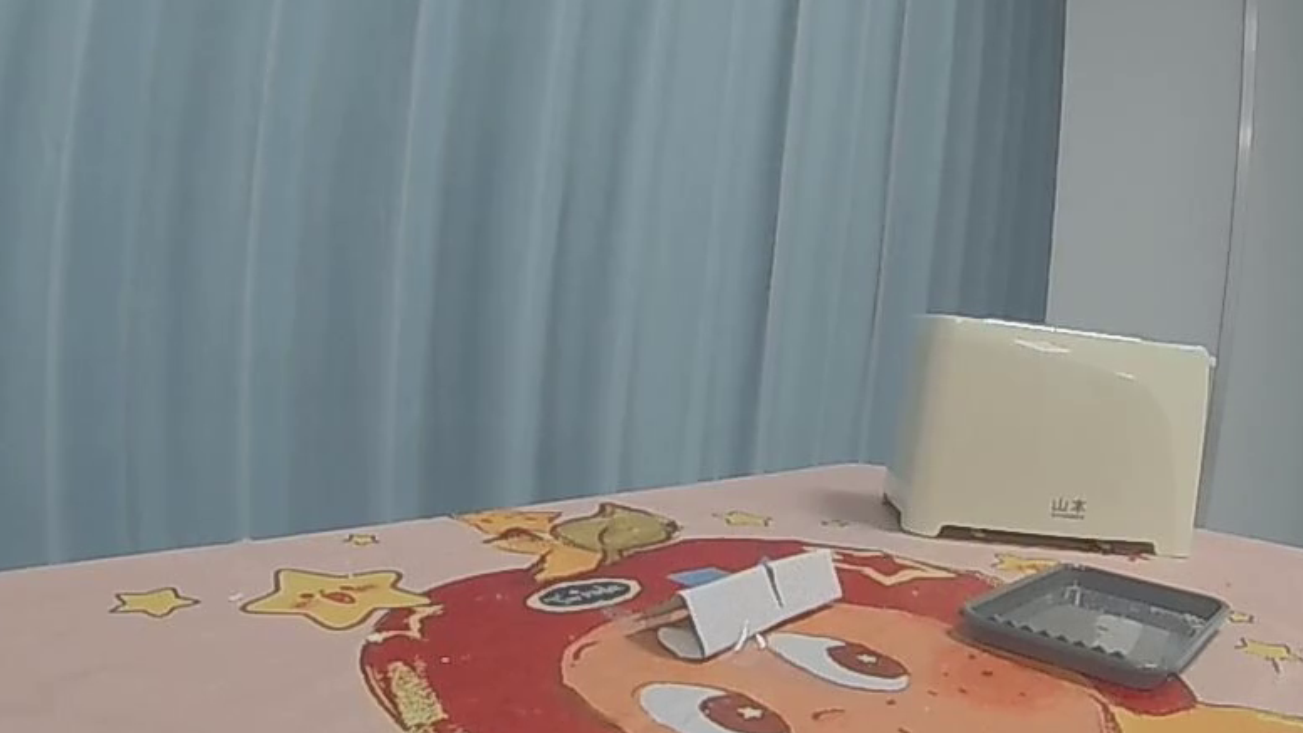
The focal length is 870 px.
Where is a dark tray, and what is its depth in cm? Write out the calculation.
Pixel: (1159, 636)
Opposite edges: (987, 595), (1202, 650)
Size in pixels = √((1202 - 987)² + (650 - 595)²) = 222 px
Physical size ≈ 11.1 cm
Depth = focal length · physical size / size in pixels = 870 · 11.1 / 222 = 43.5 cm
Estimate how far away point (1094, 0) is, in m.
2.708
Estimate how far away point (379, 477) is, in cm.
100.6
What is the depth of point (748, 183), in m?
1.477
